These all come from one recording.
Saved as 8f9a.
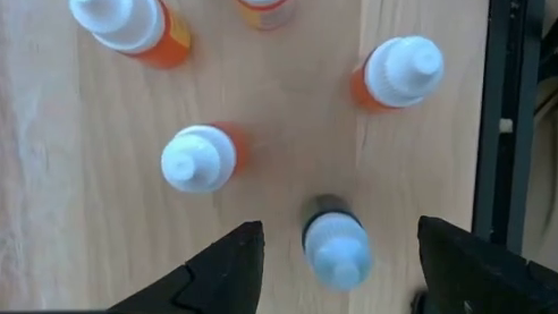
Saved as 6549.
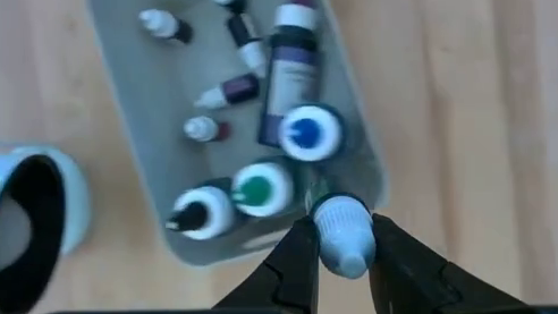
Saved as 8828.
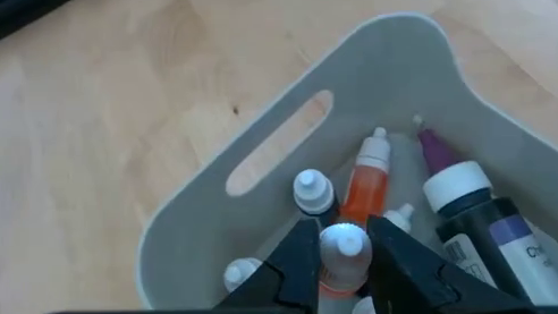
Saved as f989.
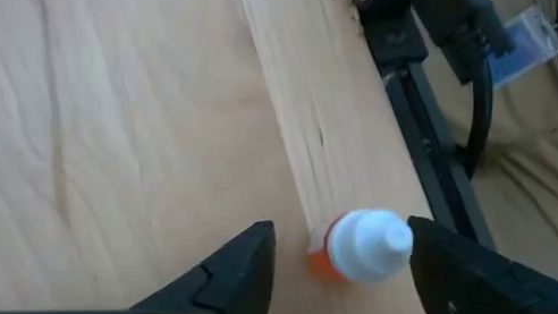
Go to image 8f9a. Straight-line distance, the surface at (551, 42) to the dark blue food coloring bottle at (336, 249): 10 centimeters.
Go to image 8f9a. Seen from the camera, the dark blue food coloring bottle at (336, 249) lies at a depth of 9 centimeters.
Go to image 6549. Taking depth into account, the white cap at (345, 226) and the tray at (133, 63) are 21 centimeters apart.
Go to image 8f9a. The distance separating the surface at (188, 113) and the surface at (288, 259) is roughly 6 centimeters.
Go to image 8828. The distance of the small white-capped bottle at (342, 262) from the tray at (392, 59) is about 10 centimeters.
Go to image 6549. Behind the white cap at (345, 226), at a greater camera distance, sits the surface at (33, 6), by 25 centimeters.
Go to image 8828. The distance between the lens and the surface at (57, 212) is 24 centimeters.
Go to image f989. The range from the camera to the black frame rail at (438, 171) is 13 centimeters.
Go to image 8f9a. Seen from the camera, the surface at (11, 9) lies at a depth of 12 centimeters.
